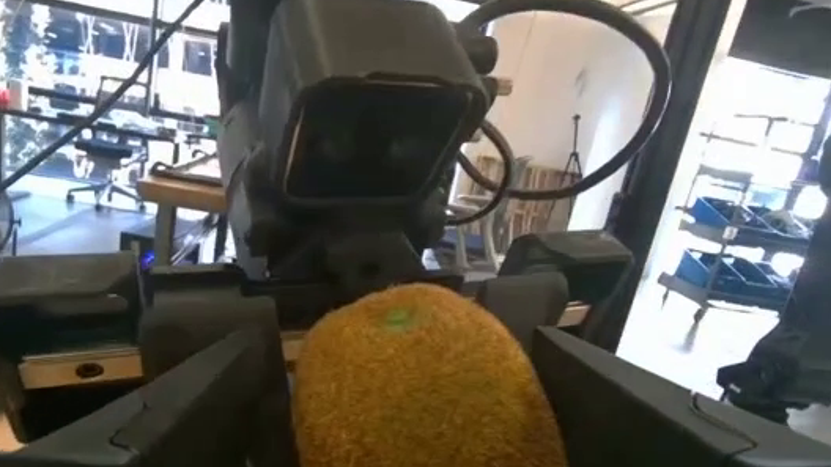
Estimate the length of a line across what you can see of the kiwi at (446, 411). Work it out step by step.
True size: about 4.5 cm
Endpoints: (291, 411), (551, 411)
Apparent size = 551 - 291 = 260 px
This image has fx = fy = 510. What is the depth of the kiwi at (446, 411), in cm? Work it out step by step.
Distance from the camera = focal length * true size / apparent size = 510 * 4.5 / 260 = 8.8 cm
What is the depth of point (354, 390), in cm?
8.5
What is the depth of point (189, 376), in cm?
7.8
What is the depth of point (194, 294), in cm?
12.4
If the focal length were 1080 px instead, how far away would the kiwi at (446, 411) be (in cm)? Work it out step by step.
Distance from the camera = focal length * true size / apparent size = 1080 * 4.5 / 260 = 18.7 cm
